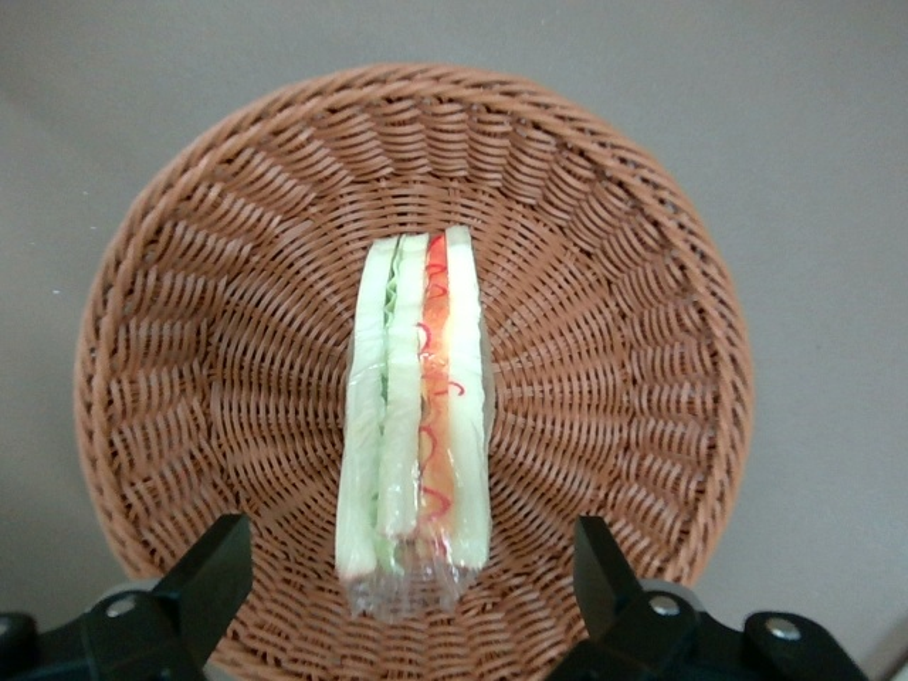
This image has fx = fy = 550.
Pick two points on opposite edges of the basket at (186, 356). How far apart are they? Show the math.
Actual span: about 29.1 cm
Edge pixels: (75, 372), (751, 372)
Span in pixels = 751 - 75 = 676 px
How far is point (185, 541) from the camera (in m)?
0.26
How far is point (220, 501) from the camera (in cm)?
27.7
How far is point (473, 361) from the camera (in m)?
0.20
